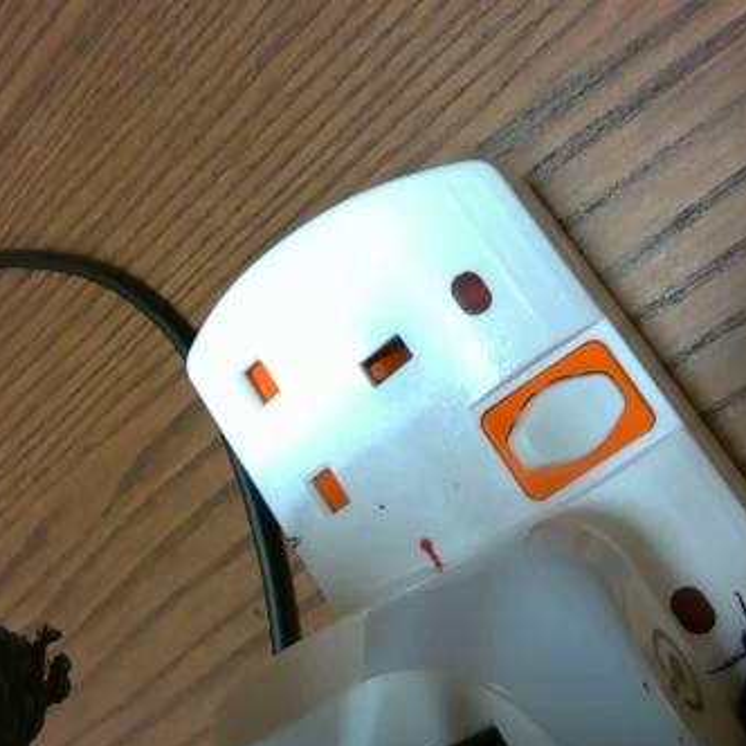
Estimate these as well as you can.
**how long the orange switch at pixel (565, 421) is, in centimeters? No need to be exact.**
2 cm

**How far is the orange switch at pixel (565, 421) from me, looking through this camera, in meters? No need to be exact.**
0.10 m

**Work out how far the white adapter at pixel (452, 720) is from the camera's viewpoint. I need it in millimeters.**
81 mm

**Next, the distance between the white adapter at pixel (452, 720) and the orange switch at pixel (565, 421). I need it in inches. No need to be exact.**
2 in

